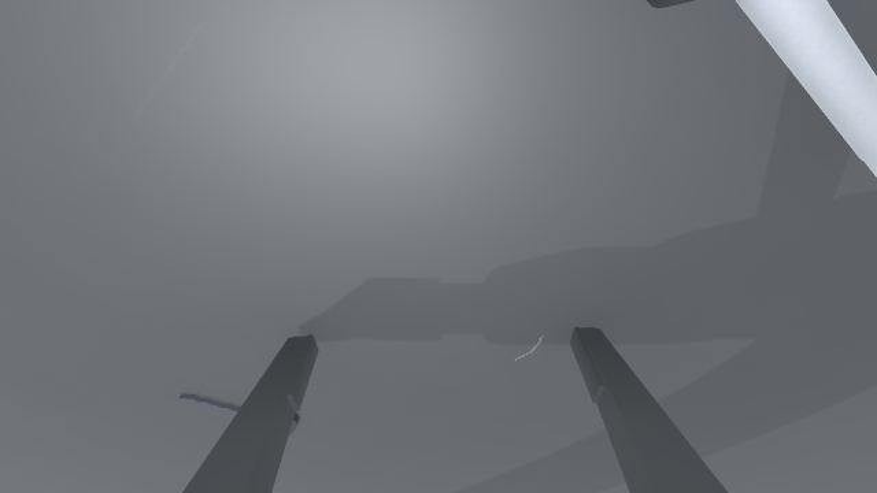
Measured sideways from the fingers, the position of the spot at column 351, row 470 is 52 mm left.
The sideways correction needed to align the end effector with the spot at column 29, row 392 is 181 mm left.
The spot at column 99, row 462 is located 230 mm from the end effector's fingertips.
